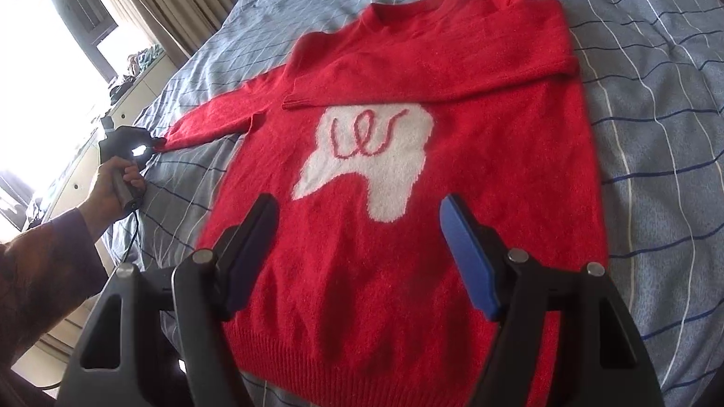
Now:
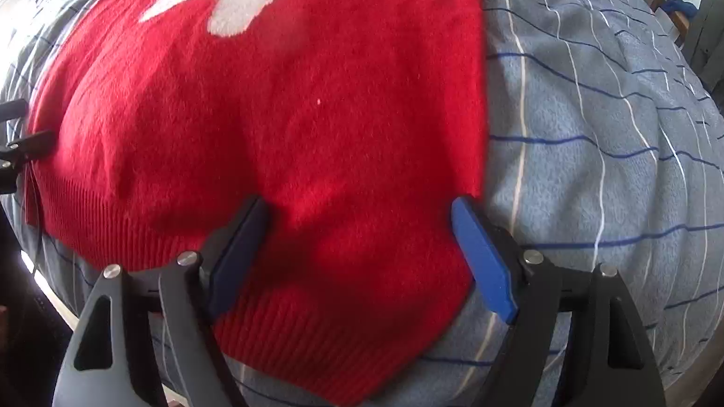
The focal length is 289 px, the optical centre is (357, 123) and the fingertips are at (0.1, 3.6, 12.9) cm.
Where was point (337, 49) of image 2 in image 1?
[483, 219]
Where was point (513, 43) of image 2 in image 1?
[621, 163]
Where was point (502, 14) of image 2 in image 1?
[607, 126]
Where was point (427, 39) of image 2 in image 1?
[553, 183]
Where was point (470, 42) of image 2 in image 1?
[588, 176]
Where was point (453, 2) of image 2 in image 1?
[567, 131]
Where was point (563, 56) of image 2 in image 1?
[661, 153]
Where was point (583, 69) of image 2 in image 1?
[679, 151]
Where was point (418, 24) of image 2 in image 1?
[543, 170]
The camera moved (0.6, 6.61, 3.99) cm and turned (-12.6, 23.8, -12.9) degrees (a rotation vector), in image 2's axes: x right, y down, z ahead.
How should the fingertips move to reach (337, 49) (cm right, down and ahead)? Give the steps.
In image 1: (483, 219)
Lens distortion: too large to triangulate
Depth ≈ 13.6 cm
Right of the camera = (x − centre x) × depth / focal length = (337 − 357) × 13.6 / 289 = -0.9 cm
Down from the camera = (y − centre y) × depth / focal length = (49 − 123) × 13.6 / 289 = -3.5 cm
Offset = (right, down, depth) − fingertips = (-0.9, -3.5, 13.6) − (0.1, 3.6, 12.9) = (-1.0, -7.1, 0.7) cm
Between the fingers? no
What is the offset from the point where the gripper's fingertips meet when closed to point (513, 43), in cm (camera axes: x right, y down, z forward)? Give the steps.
In image 1: (621, 163)
Lens distortion: too large to triangulate
Depth ≈ 14.8 cm
Right of the camera ≈ 9.2 cm
Down from the camera ≈ -4.7 cm
Offset = (right, down, depth) − fingertips = (9.2, -4.7, 14.8) − (0.1, 3.6, 12.9) = (9.1, -8.3, 1.9) cm
Between the fingers? no
